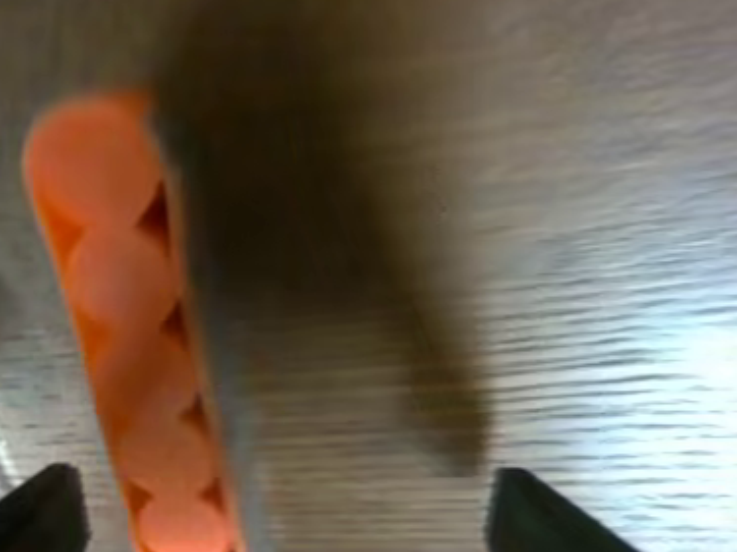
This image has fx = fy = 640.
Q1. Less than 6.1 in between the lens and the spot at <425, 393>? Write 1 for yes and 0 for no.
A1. 1

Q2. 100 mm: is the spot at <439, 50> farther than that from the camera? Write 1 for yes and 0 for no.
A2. 0

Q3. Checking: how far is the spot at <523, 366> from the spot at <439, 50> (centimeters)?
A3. 4.6 cm.

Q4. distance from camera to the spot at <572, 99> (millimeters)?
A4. 80 mm.

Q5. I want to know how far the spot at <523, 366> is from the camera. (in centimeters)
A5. 9.5 cm.

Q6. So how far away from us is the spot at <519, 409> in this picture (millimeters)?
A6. 98 mm.

